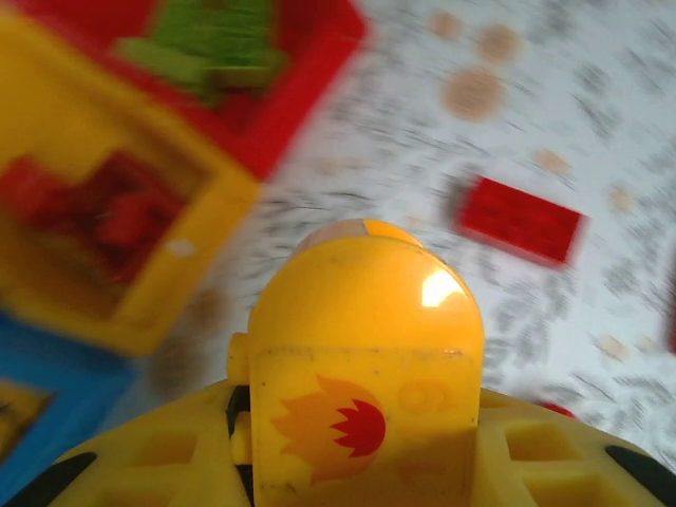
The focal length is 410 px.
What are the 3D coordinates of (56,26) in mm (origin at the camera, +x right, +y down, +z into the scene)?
(-153, -122, 218)

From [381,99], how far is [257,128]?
0.093m

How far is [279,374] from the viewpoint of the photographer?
0.203 feet

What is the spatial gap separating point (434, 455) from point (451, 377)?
0.46 inches

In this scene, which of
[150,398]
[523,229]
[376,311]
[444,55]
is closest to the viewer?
[376,311]

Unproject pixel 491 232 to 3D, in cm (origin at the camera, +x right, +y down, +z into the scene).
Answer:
(8.4, -1.2, 23.1)

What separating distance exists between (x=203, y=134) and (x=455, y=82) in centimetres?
16.8

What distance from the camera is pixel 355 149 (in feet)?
0.891

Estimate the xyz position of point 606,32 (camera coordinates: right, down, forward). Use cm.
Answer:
(17.5, -14.7, 26.9)

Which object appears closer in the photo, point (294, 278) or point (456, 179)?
point (294, 278)

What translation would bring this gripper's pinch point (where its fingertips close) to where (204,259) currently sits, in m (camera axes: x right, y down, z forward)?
(-0.081, -0.031, 0.143)

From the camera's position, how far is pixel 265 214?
27.0 centimetres

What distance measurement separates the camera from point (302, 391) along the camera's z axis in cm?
6.2

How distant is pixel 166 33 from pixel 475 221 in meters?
0.235

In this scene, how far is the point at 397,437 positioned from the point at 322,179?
222 millimetres

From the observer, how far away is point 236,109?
0.923ft

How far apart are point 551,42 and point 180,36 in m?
0.248

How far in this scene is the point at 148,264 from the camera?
23.6cm

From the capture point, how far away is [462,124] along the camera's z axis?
0.877 feet

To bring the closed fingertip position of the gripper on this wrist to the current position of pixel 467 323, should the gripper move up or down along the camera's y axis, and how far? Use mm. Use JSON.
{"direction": "up", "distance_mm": 24}

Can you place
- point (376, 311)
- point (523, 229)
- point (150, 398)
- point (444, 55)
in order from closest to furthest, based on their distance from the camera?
point (376, 311) < point (523, 229) < point (150, 398) < point (444, 55)

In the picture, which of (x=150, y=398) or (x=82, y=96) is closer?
(x=150, y=398)

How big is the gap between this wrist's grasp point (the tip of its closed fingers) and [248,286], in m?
0.179

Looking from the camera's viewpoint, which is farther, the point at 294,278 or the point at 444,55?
the point at 444,55

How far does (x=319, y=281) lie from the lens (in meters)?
0.061

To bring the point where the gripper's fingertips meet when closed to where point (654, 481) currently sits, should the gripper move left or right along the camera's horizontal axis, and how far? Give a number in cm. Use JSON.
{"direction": "right", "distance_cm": 3.9}

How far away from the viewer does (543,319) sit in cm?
24.0
